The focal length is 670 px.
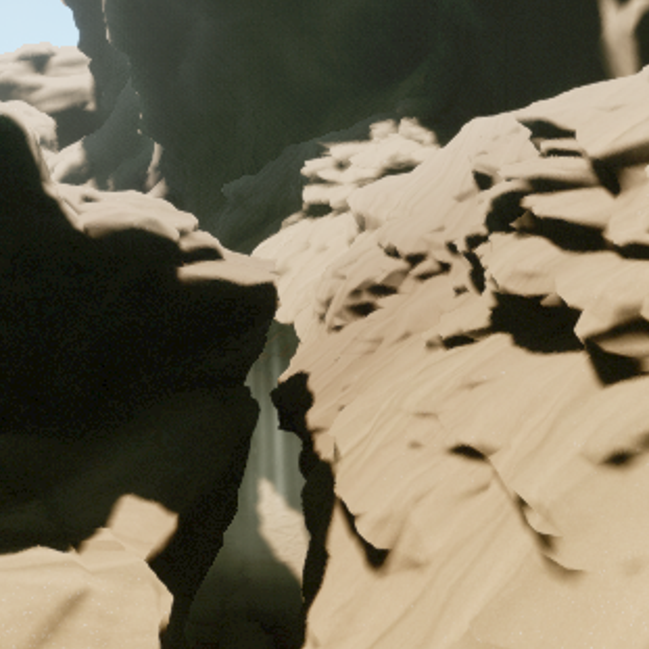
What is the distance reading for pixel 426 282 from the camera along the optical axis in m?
16.9

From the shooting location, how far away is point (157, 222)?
12357mm

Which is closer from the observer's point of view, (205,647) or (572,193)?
(572,193)

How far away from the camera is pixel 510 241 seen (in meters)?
11.0

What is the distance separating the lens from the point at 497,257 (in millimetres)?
10760

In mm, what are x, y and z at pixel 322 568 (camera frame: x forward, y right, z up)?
(9776, 7, -3547)

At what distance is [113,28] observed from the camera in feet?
206

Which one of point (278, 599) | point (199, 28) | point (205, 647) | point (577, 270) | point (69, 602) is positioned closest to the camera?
point (69, 602)

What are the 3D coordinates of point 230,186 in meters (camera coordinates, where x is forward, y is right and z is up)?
(44.17, -5.94, 9.00)

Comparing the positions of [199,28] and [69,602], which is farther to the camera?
[199,28]

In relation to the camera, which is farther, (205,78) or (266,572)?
(205,78)

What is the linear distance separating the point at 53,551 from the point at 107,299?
5.74 meters

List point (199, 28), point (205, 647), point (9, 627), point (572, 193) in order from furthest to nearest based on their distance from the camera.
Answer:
point (199, 28) > point (205, 647) > point (572, 193) > point (9, 627)

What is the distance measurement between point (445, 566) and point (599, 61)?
66.3 ft

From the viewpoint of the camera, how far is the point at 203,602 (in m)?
22.5

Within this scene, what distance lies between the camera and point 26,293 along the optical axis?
460 inches

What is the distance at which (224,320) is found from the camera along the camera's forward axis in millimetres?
12521

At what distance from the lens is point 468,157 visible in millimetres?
18674

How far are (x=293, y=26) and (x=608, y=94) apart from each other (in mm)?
33962

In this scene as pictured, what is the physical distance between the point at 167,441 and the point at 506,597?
6.50m

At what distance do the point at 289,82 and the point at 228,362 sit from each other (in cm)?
3456

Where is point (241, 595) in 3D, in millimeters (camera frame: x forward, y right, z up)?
(23037, -2732, -9189)

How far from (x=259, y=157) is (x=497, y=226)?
40.2 meters
